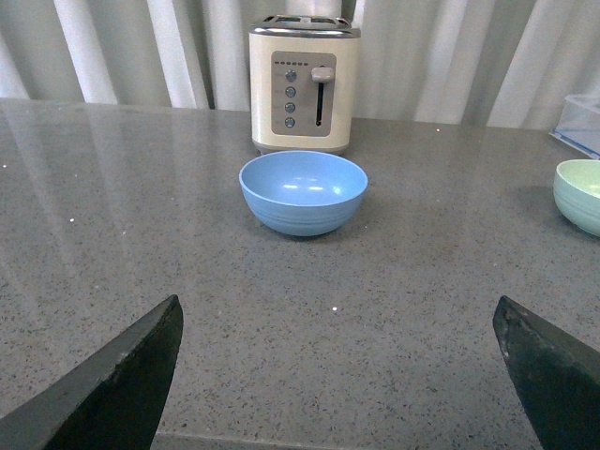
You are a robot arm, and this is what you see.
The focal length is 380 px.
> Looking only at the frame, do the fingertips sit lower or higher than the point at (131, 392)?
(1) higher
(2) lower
(1)
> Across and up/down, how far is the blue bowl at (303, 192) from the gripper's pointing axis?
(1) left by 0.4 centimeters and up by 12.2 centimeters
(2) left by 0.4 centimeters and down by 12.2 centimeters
(2)
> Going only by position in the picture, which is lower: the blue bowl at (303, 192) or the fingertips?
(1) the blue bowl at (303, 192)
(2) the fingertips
(2)
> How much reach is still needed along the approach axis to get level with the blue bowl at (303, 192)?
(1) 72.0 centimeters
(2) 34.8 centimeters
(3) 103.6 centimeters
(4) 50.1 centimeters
(2)
